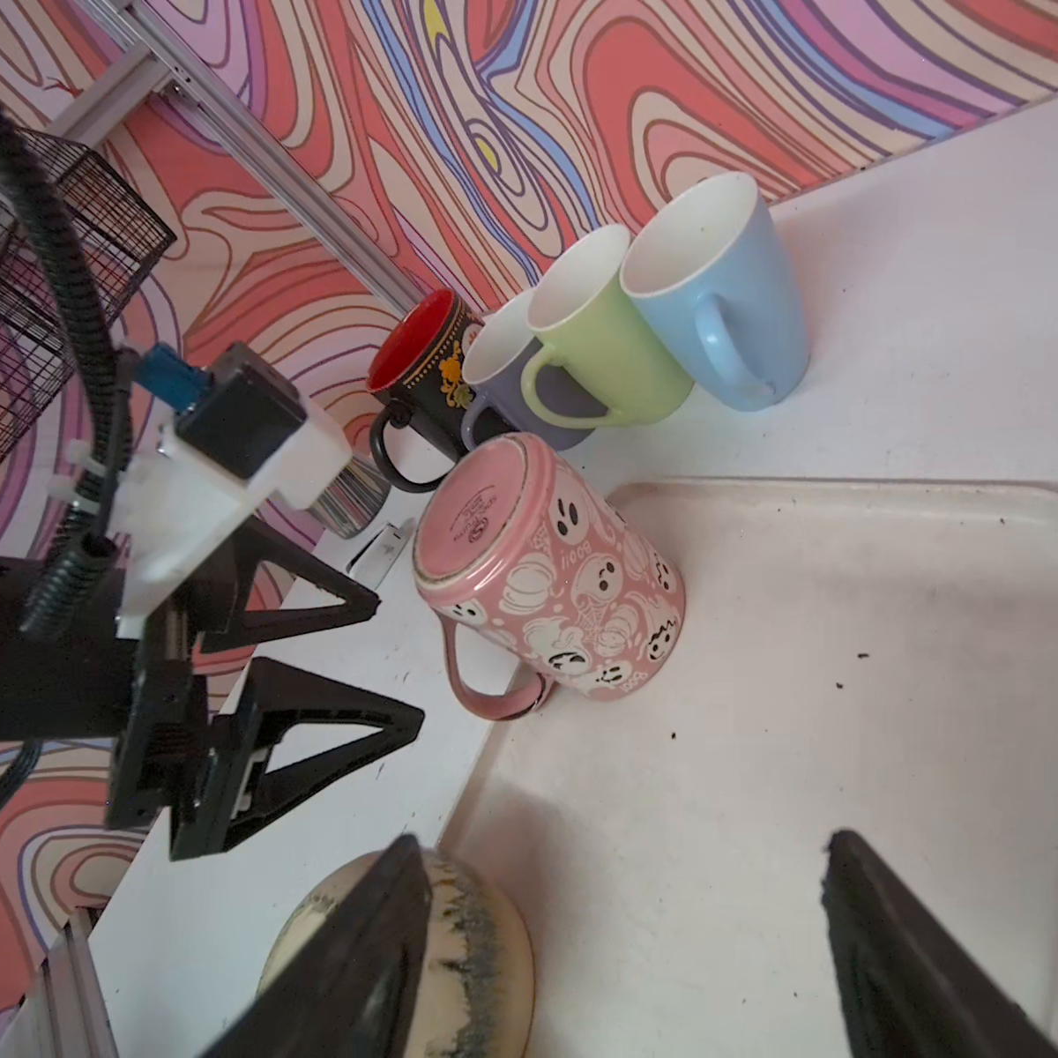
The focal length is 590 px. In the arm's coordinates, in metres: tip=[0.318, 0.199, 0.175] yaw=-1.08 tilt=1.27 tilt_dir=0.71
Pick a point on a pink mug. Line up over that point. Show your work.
Pink mug: pixel (534, 567)
Spot straight below the gripper: (886, 978)
Offset right in the picture ≈ -0.073 m
Offset up in the picture ≈ 0.125 m
Picture right, in the arm's axes = (cos(yaw), sin(yaw)) = (cos(-1.08), sin(-1.08)) = (0.471, -0.882)
Picture up, in the arm's axes = (-sin(yaw), cos(yaw)) = (0.882, 0.471)
Move = offset right × picture right + offset up × picture up = -0.073 × (0.471, -0.882) + 0.125 × (0.882, 0.471) = (0.076, 0.123) m
New position = tip + move = (0.318, 0.199) + (0.076, 0.123) = (0.394, 0.322) m
Distance to move = √(0.076² + 0.123²) = 0.145 m
Already lined up (within 0.02 m)? 0.145 ≥ 0.02, so no
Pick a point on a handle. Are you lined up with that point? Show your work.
Handle: pixel (499, 707)
Spot straight below the gripper: (886, 978)
Offset right in the picture ≈ -0.168 m
Offset up in the picture ≈ 0.128 m
Picture right, in the arm's axes = (cos(yaw), sin(yaw)) = (cos(-1.08), sin(-1.08)) = (0.471, -0.882)
Picture up, in the arm's axes = (-sin(yaw), cos(yaw)) = (0.882, 0.471)
Move = offset right × picture right + offset up × picture up = -0.168 × (0.471, -0.882) + 0.128 × (0.882, 0.471) = (0.034, 0.208) m
New position = tip + move = (0.318, 0.199) + (0.034, 0.208) = (0.352, 0.407) m
Distance to move = √(0.034² + 0.208²) = 0.211 m
Lined up (within 0.02 m)? 0.211 ≥ 0.02, so no
